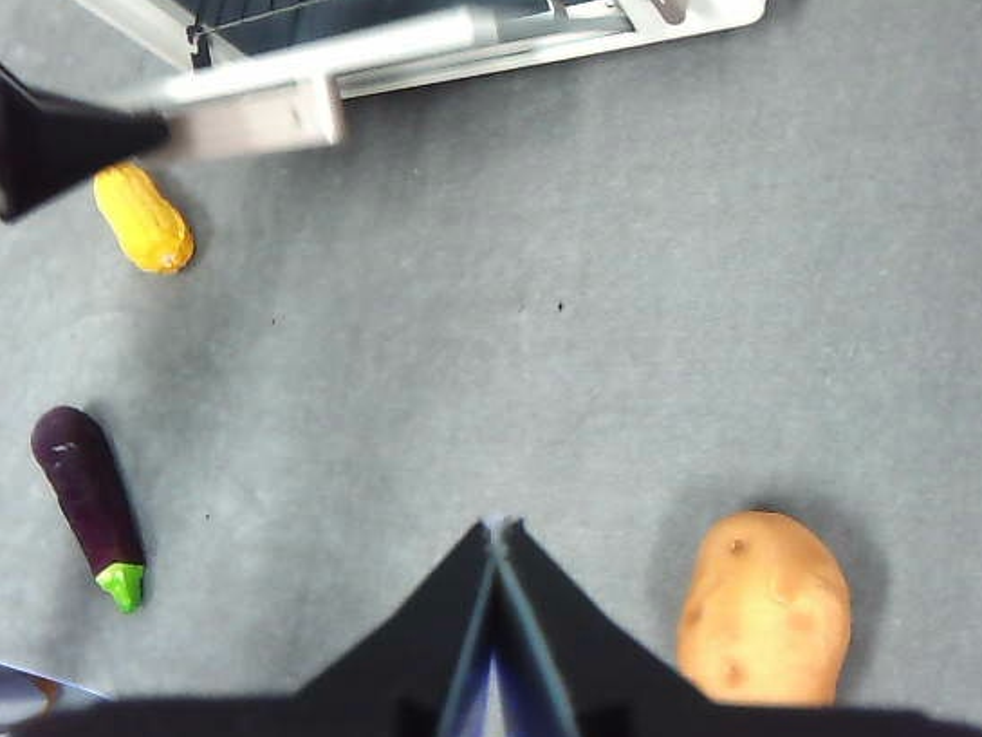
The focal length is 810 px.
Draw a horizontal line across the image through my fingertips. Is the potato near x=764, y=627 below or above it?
Below
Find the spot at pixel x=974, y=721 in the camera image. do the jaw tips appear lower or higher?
Higher
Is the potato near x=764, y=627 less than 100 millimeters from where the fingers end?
No
